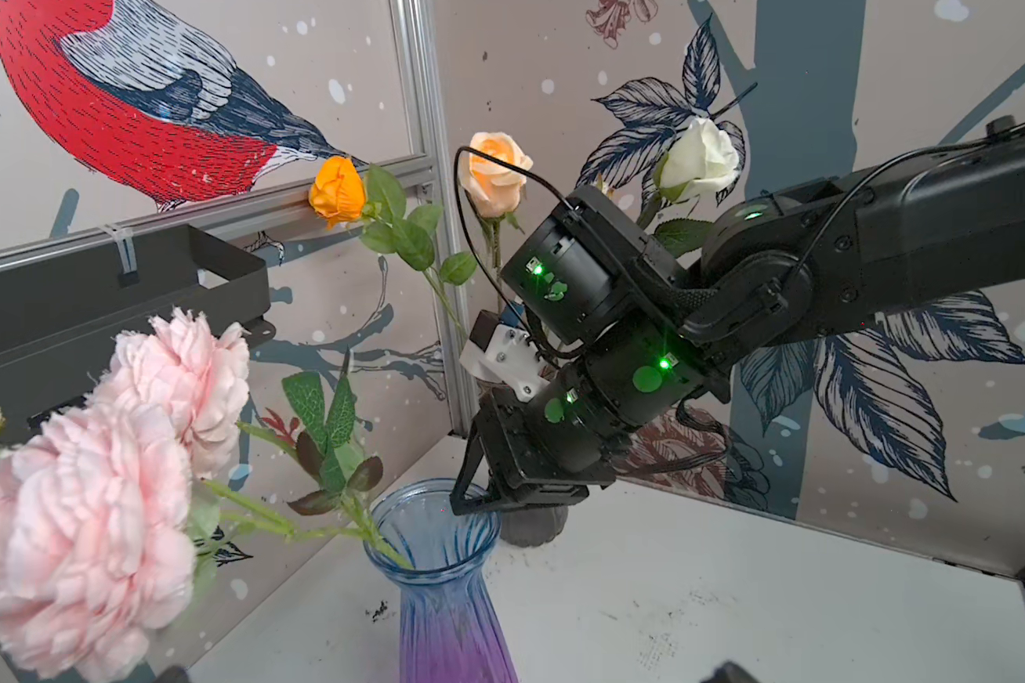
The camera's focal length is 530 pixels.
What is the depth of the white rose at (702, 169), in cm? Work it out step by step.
Real size ~ 5.1 cm
Edge pixels: (671, 146), (727, 187)
Size in the image = sqrt((727 - 671)**2 + (187 - 146)**2) = 69 px
Distance = focal length * real size / size in the image = 530 * 5.1 / 69 = 39.2 cm
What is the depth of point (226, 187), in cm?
56.9
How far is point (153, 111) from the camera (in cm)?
50.3
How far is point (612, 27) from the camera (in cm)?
57.6
